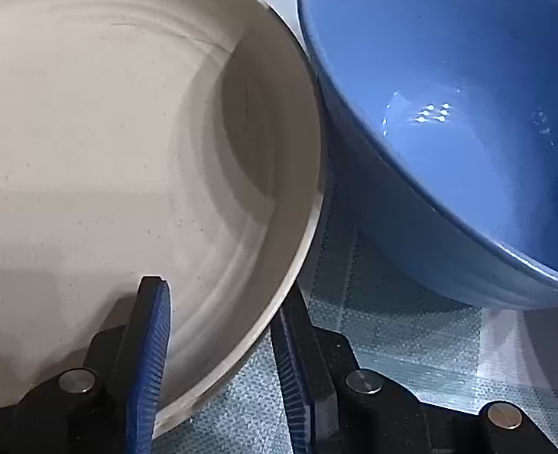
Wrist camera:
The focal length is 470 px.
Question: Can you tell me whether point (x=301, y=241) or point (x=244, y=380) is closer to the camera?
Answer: Point (x=301, y=241).

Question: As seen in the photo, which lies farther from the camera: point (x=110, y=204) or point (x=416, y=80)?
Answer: Point (x=416, y=80).

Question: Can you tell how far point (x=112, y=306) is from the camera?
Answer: 12.9 centimetres.

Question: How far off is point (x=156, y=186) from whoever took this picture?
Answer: 14.9 centimetres.

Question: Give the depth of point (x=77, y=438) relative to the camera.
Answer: 6.4 centimetres.

